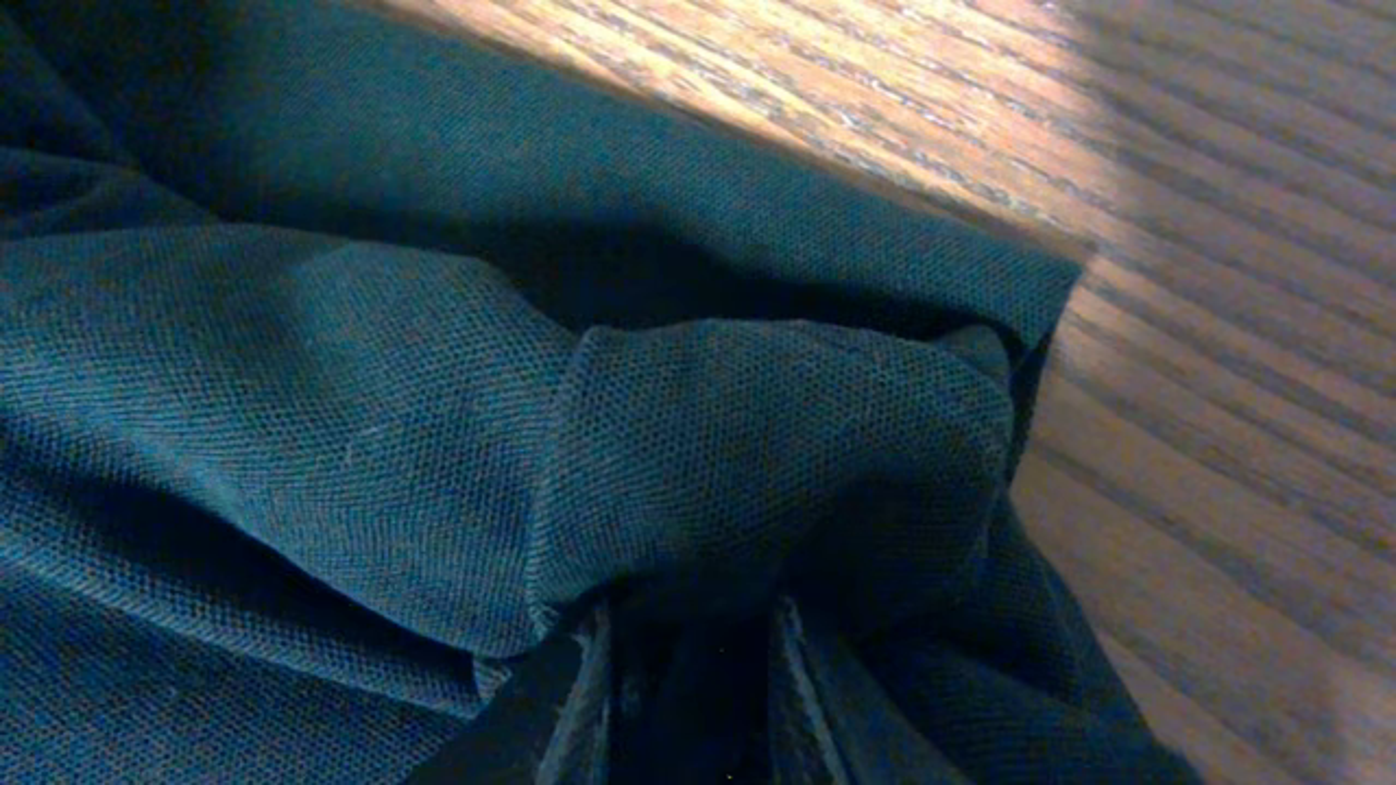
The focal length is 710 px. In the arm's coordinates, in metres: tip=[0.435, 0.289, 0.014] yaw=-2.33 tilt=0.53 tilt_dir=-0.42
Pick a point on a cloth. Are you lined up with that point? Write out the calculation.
Cloth: at (515, 402)
Spot straight below the gripper: (689, 649)
Gap right in the image ≈ -0.017 m
Gap up in the image ≈ 0.032 m
Image right, in the arm's axes = (cos(yaw), sin(yaw)) = (cos(-2.33), sin(-2.33)) = (-0.688, -0.725)
Image up, in the arm's axes = (-sin(yaw), cos(yaw)) = (0.725, -0.688)
Move = gap right * image right + gap up * image up = -0.017 * (-0.688, -0.725) + 0.032 * (0.725, -0.688) = (0.035, -0.010) m
Target = tip + move = (0.435, 0.289) + (0.035, -0.010) = (0.470, 0.279) m
Distance to move = sqrt(0.035^2 + (-0.010)^2) = 0.036 m
Lined up (within 0.02 m)? 0.036 >= 0.02, so no
